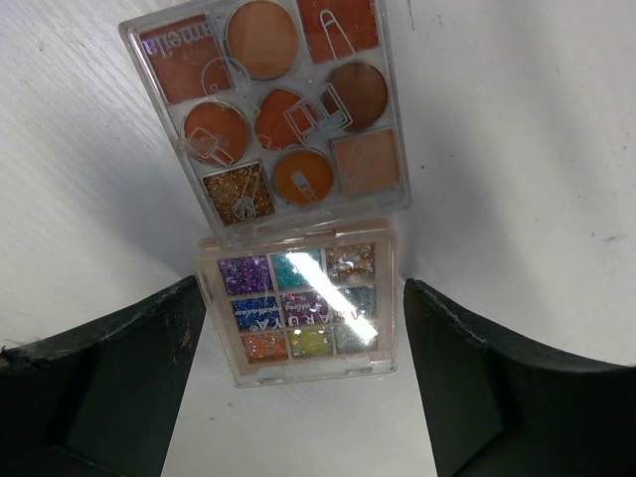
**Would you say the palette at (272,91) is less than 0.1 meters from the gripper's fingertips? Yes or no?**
Yes.

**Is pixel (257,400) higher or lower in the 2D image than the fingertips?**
Lower.

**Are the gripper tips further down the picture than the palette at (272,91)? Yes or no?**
Yes.

